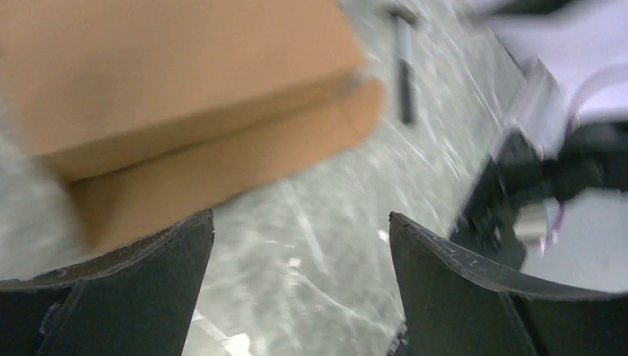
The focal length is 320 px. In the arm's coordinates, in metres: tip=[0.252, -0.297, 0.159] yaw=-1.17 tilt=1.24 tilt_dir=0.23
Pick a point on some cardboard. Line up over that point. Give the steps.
Cardboard: pixel (136, 199)
Spot straight below the gripper: (229, 246)
Error right in the image ≈ -0.075 m
Error up in the image ≈ 0.030 m
Image right, in the arm's axes = (cos(yaw), sin(yaw)) = (cos(-1.17), sin(-1.17)) = (0.390, -0.921)
Image up, in the arm's axes = (-sin(yaw), cos(yaw)) = (0.921, 0.390)
Move = error right * image right + error up * image up = -0.075 * (0.390, -0.921) + 0.030 * (0.921, 0.390) = (-0.002, 0.081) m
New position = tip + move = (0.252, -0.297) + (-0.002, 0.081) = (0.250, -0.216) m
Distance to move = sqrt((-0.002)^2 + 0.081^2) = 0.081 m
Already lined up (within 0.02 m)? 0.081 >= 0.02, so no
